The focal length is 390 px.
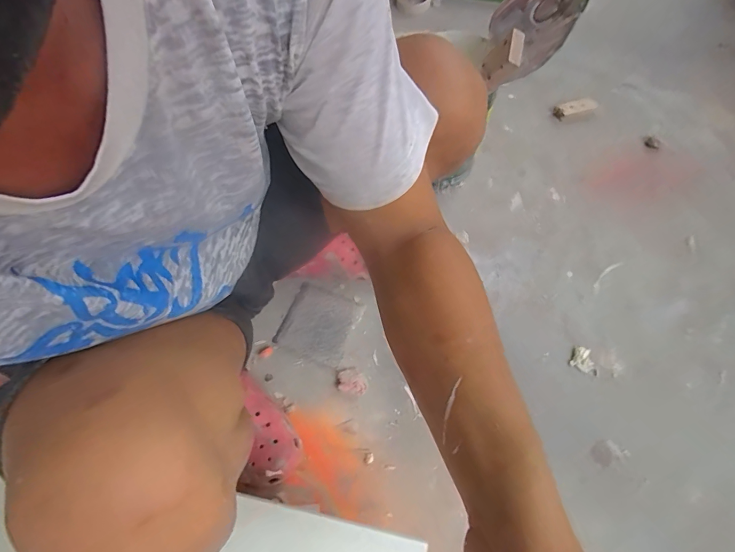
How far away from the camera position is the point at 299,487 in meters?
0.547

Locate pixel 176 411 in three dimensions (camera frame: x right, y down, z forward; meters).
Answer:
(-0.115, 0.081, 0.234)

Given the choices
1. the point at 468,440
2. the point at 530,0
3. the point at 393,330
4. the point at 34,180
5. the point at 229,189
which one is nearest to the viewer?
the point at 34,180

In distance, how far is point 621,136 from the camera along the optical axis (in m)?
0.805

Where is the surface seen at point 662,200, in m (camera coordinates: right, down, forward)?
(0.542, -0.137, 0.714)

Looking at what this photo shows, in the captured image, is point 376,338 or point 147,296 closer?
point 147,296

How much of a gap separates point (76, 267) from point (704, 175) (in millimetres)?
967

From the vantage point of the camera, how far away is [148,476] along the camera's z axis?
0.199m

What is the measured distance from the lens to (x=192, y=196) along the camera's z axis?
9.34 inches

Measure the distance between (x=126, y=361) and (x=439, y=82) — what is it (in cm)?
31.5

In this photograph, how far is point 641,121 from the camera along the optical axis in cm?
81.1

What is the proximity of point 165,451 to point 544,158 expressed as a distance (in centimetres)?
80.7

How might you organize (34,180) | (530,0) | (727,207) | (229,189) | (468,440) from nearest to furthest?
(34,180) → (468,440) → (229,189) → (530,0) → (727,207)

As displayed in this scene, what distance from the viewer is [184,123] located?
20.1 cm

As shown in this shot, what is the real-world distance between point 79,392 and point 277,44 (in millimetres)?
226

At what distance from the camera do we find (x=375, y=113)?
245mm

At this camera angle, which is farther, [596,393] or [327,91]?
[596,393]

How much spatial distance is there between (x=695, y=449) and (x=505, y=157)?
56.4 centimetres

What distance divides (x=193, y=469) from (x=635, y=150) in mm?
925

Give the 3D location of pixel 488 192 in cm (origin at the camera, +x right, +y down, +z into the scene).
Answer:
(23.2, -15.9, 74.5)

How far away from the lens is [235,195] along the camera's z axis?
26.7 cm

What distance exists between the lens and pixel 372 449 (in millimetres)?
569

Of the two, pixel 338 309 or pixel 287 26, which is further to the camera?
pixel 338 309
